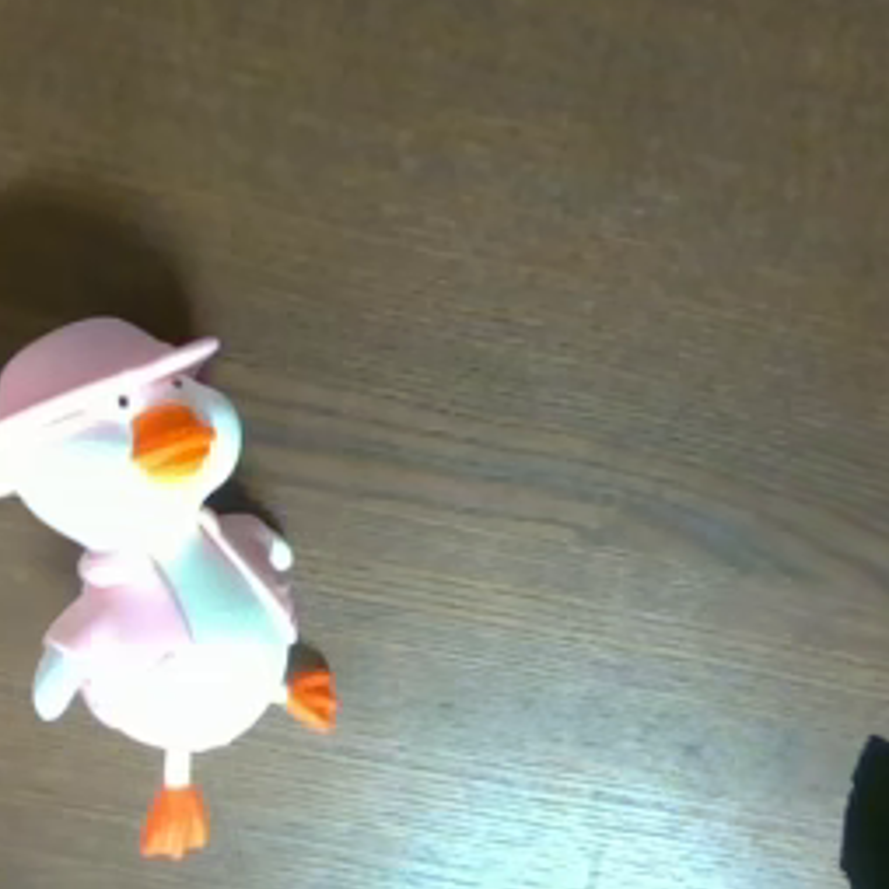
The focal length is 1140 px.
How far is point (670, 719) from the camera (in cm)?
32.0
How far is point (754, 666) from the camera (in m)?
0.320
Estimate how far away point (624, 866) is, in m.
0.325
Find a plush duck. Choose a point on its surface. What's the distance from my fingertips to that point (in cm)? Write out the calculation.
Where the fingertips would meet: pixel (330, 791), depth ≈ 9.5 cm
Plush duck: pixel (106, 442), depth ≈ 24.6 cm
Forward = object depth - fingertip depth = 24.6 - 9.5 = 15.1 cm
Right of the fingertips ≈ -4.9 cm
Down from the fingertips ≈ -2.0 cm
Distance = sqrt(forward^2 + right^2 + down^2) = sqrt(15.1^2 + (-4.9)^2 + (-2.0)^2) = 16.0 cm
